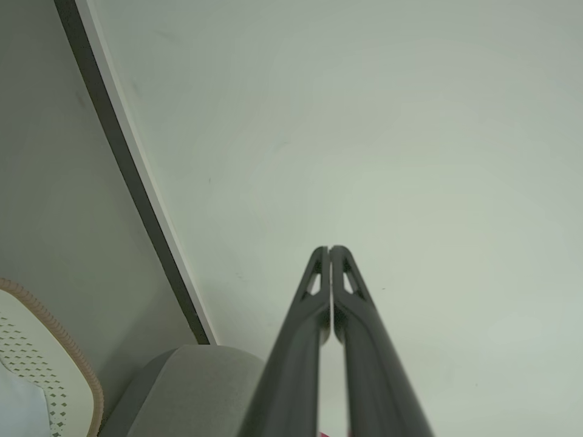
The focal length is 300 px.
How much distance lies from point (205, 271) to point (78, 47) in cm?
55.7

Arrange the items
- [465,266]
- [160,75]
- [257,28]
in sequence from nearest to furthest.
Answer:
[257,28]
[160,75]
[465,266]

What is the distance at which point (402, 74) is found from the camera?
524 mm

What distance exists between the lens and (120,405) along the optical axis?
62.3 cm

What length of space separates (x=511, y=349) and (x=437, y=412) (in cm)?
42.9

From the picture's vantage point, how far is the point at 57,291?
0.551m

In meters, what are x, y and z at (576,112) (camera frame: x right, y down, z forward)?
(0.545, -0.207, 0.499)

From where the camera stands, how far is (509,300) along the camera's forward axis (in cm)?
73.5

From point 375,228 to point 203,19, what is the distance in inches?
21.09

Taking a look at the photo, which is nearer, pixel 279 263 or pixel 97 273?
pixel 97 273

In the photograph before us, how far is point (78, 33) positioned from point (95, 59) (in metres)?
0.049

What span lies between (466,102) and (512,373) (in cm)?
92.5

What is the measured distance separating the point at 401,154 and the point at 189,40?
1.476 feet

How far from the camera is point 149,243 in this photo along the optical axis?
31.50 inches

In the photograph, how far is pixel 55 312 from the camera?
0.543 metres

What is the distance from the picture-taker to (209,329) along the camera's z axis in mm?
951

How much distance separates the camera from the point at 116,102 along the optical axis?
62.4 centimetres

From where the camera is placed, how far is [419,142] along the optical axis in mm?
577

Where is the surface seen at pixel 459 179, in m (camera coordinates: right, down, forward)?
(0.362, -0.084, 0.602)

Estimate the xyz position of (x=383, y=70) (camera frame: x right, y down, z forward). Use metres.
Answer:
(0.167, -0.268, 0.526)

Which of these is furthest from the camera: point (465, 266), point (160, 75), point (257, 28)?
point (465, 266)

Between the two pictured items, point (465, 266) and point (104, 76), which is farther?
point (465, 266)

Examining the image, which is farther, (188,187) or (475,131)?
(188,187)
